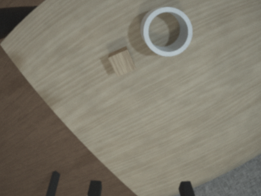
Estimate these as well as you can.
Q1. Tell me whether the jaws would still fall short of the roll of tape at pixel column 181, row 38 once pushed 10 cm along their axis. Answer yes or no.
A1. yes

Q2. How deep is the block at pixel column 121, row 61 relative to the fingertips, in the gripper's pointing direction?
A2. ~26.2 cm

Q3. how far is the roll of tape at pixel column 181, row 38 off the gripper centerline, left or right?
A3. 9.6 cm right

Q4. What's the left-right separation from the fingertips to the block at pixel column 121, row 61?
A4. 2.4 cm left

